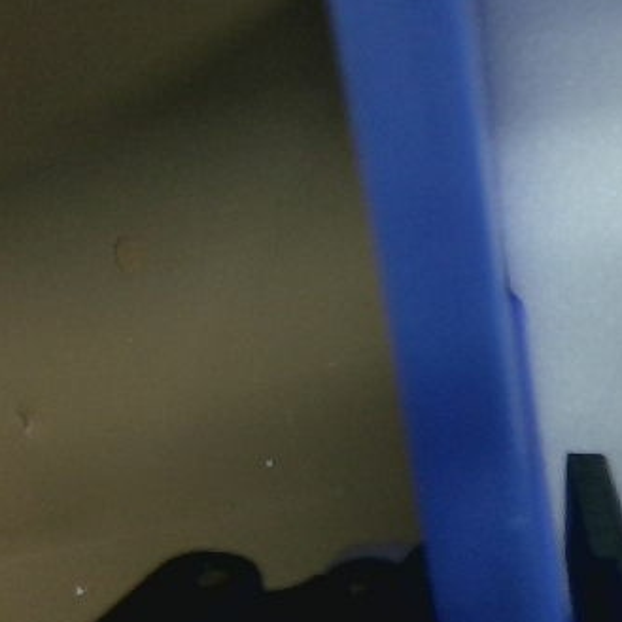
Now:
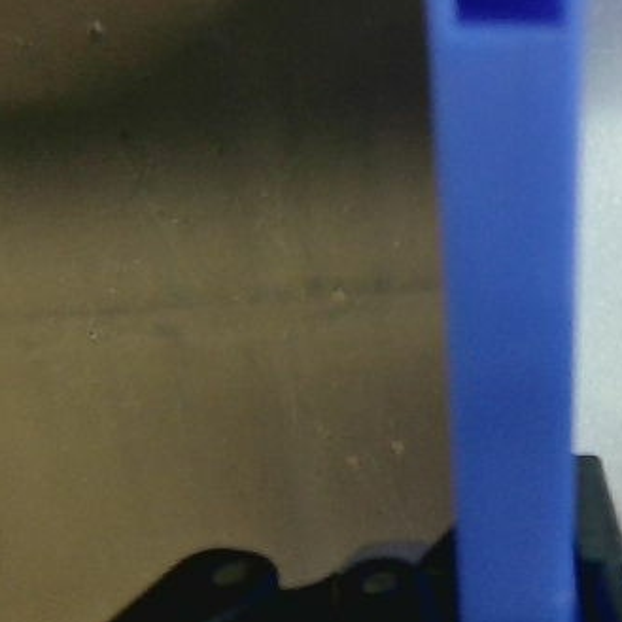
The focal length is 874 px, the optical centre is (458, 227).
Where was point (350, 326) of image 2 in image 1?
out of view
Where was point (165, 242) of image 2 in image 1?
out of view
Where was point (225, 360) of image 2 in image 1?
out of view
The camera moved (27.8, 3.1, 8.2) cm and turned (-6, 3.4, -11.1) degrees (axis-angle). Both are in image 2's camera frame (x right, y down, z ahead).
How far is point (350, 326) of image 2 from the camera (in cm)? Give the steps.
Same point in image 1: out of view, so can't triangulate
Depth by eye ≈ 24.0 cm
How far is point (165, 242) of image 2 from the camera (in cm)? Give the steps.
Same point in image 1: out of view, so can't triangulate
Depth by eye ≈ 23.1 cm
